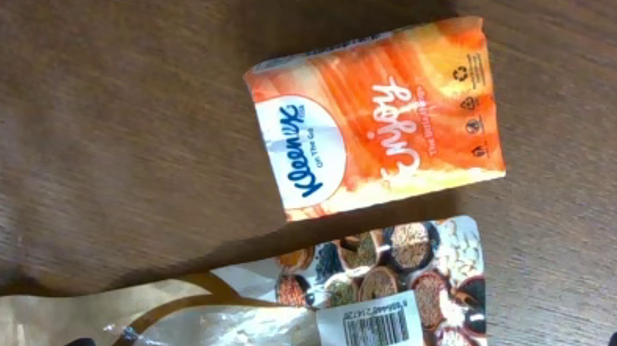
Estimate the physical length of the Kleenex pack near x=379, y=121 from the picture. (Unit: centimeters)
7
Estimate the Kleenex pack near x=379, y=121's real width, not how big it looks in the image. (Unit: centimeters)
5
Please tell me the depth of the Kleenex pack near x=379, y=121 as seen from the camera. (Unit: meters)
0.16
